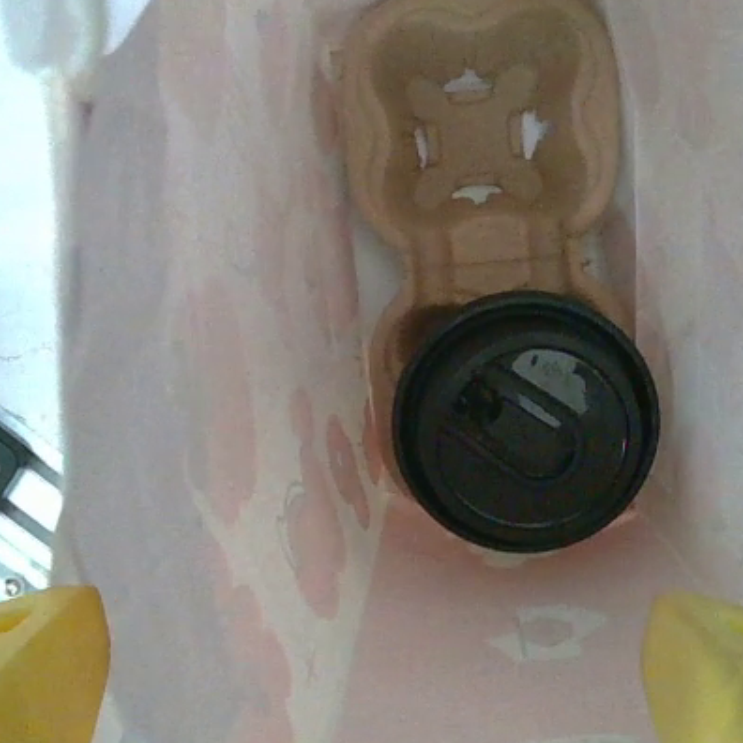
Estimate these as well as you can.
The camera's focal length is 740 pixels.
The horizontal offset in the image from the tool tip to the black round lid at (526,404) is 4.8 cm to the right.
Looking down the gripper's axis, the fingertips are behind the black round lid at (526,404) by 13.3 cm.
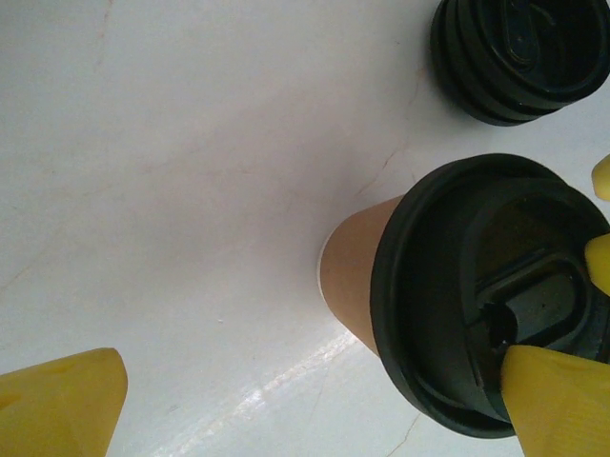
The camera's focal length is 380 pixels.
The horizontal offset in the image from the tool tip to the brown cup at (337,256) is 1.2 cm to the right.
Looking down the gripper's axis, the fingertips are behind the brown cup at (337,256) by 7.4 cm.
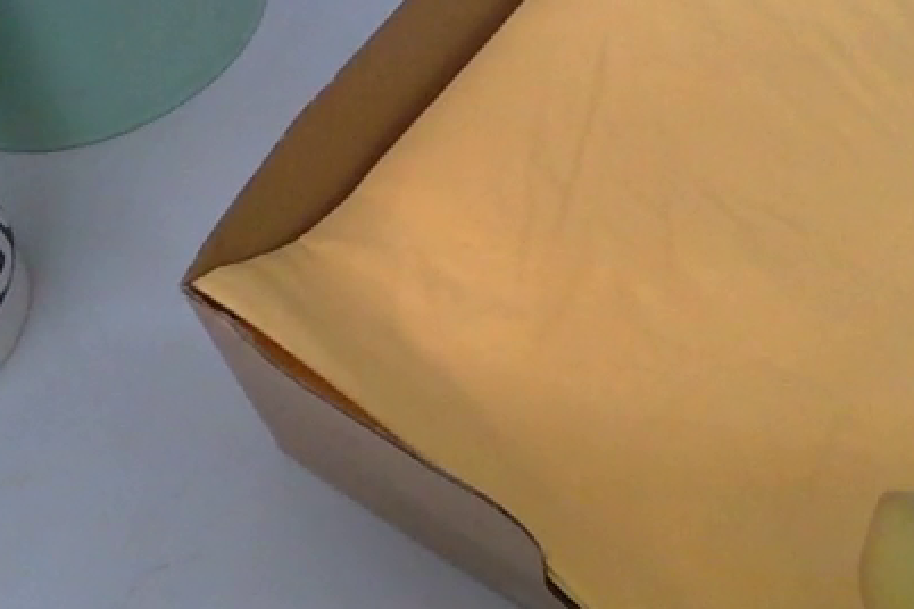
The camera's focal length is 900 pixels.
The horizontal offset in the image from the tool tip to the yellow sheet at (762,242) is 5.4 cm to the right.
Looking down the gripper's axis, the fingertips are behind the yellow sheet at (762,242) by 5.7 cm.
